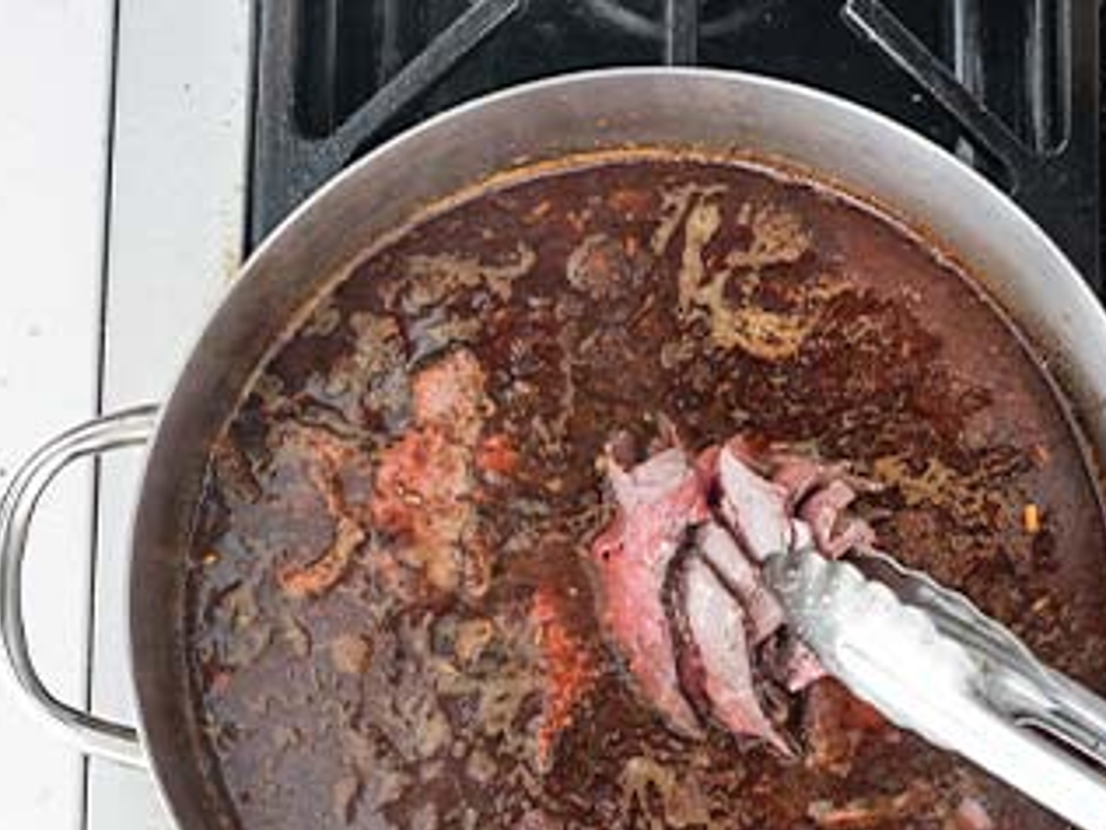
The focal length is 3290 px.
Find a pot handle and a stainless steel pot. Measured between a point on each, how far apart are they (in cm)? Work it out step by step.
Pot handle: at (12, 576), depth ≈ 108.5 cm
Stainless steel pot: at (568, 134), depth ≈ 110.8 cm
Gap in the image plane ≈ 23.6 cm
Depth gap = 110.8 - 108.5 = 2.3 cm
Straight-line distance = √(gap in the image plane² + depth gap²) = √(23.6² + 2.3²) = 23.7 cm
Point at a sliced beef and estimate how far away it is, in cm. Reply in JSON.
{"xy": [715, 579], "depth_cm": 105.0}
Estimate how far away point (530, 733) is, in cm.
109.6
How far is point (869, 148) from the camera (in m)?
1.097
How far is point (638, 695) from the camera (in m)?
1.095
